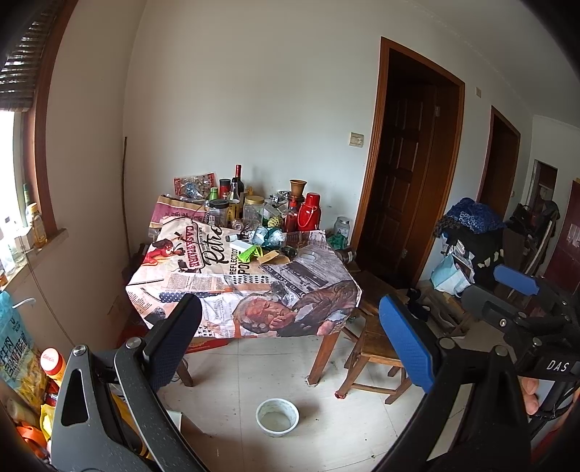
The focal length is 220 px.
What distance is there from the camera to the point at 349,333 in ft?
4.10

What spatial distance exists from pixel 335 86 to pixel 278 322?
125.4 cm

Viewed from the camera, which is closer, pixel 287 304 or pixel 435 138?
pixel 287 304

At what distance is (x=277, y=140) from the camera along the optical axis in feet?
3.90

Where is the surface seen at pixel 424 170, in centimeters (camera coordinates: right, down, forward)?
(121.9, -57.4, 170.5)

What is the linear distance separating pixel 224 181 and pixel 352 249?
0.87m

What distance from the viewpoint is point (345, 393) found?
935 millimetres

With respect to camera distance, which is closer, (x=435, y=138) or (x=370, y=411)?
(x=370, y=411)

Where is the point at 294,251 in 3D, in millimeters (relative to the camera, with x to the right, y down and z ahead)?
(14, 67, 845)

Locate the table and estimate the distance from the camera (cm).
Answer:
[323, 355], 89.7 cm

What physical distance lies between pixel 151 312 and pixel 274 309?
0.42 metres

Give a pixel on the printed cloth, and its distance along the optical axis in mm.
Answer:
(189, 286), 633 mm

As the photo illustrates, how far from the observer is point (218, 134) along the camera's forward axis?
1111 mm

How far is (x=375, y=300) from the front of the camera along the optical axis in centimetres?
109.5

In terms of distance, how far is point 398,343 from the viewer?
0.299ft

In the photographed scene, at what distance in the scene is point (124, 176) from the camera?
42.09 inches

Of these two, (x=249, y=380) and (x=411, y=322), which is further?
(x=249, y=380)

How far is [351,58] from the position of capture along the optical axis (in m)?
1.01

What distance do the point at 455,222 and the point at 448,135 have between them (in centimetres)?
73.3
